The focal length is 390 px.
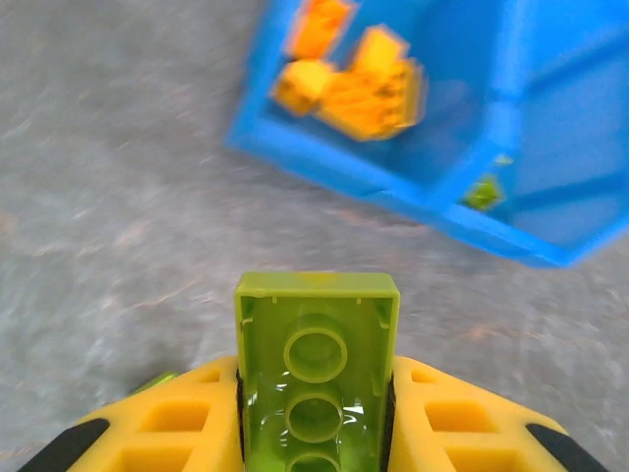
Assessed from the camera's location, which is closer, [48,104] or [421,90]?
[48,104]

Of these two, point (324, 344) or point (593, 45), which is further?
point (593, 45)

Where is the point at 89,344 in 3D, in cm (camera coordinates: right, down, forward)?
(-13.5, 6.6, 23.5)

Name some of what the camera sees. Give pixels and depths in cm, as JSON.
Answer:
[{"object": "lime green brick", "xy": [316, 344], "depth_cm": 7.8}, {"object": "orange bricks", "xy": [364, 84], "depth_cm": 31.0}, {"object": "blue bin", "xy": [393, 187], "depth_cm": 27.2}]

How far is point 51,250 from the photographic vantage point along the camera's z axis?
23.4cm

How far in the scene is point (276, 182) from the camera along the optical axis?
0.980 feet

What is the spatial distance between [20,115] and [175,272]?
136mm

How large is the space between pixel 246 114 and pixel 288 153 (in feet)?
0.128

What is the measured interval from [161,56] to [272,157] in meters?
0.112

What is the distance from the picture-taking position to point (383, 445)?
6.0 cm

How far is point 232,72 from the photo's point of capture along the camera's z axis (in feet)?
0.974

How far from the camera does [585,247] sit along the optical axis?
0.315m

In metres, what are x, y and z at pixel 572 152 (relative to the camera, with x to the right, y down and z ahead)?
(0.241, -0.077, 0.351)

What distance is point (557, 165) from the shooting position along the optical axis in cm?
36.0

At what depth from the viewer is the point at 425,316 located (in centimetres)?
33.6

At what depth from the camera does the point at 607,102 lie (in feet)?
1.106

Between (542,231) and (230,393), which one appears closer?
(230,393)

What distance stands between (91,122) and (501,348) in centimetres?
39.1
